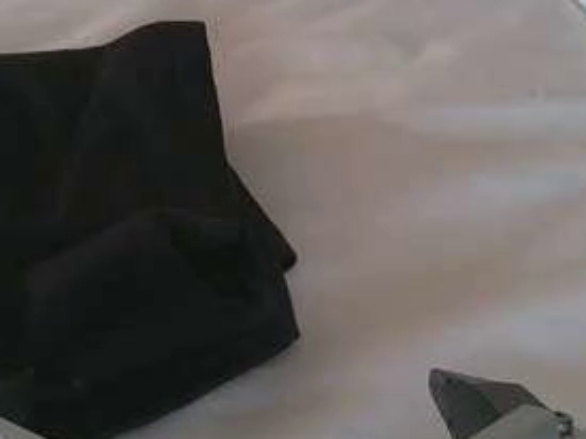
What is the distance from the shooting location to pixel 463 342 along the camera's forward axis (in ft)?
0.857

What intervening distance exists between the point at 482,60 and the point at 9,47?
8.46 inches

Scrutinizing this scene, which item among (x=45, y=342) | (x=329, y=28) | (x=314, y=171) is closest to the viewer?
(x=45, y=342)

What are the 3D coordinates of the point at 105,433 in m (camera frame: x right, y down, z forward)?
(-0.052, 0.060, 0.230)

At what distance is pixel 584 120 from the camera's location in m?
0.361

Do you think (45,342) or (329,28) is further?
(329,28)

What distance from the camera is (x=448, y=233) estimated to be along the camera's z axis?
298 mm

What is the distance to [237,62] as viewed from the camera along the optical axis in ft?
1.228

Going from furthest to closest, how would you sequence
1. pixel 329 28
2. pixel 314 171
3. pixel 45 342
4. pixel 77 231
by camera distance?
pixel 329 28 → pixel 314 171 → pixel 77 231 → pixel 45 342

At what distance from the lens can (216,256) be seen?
0.823ft

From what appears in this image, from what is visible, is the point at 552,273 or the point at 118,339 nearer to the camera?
the point at 118,339

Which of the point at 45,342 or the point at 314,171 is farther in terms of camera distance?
the point at 314,171

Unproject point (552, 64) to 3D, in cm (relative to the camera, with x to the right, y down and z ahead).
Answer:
(11.8, -7.1, 39.6)

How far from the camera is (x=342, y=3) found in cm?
42.5

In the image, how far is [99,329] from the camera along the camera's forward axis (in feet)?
0.772

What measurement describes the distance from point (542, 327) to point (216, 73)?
6.96 inches

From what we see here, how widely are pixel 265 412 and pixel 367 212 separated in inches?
3.65

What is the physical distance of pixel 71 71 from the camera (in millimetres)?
307

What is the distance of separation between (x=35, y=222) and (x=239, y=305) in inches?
2.92

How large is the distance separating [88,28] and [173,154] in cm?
13.5

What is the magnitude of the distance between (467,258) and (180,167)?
0.332 ft

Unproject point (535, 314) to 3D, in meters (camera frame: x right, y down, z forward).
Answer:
(0.075, 0.029, 0.272)

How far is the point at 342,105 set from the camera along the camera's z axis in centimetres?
35.4
